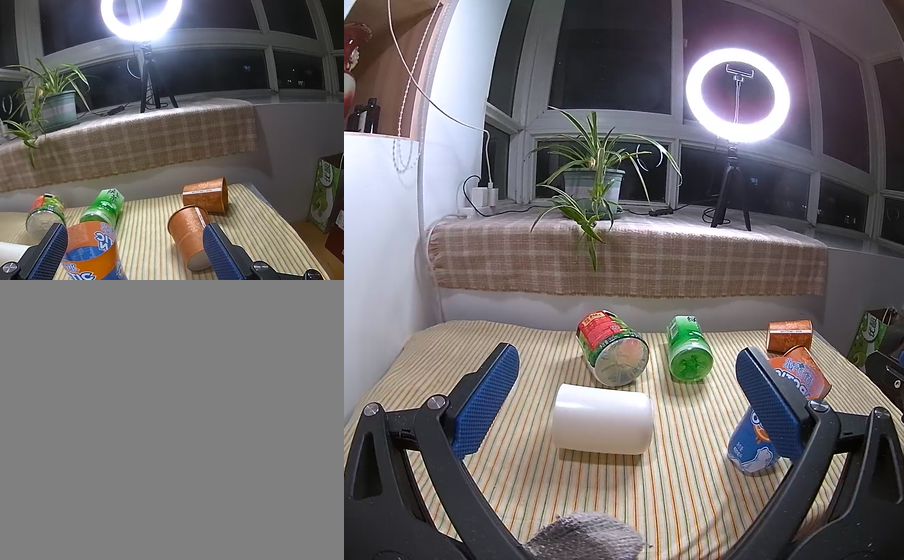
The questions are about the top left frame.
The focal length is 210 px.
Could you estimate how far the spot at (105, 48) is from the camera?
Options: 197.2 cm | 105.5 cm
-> 105.5 cm
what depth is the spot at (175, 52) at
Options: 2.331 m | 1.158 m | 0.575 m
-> 1.158 m
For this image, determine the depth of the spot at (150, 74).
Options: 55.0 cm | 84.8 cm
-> 55.0 cm
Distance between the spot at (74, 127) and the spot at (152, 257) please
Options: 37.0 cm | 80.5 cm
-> 37.0 cm
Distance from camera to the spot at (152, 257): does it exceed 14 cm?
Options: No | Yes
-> Yes
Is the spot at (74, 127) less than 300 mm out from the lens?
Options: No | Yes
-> No
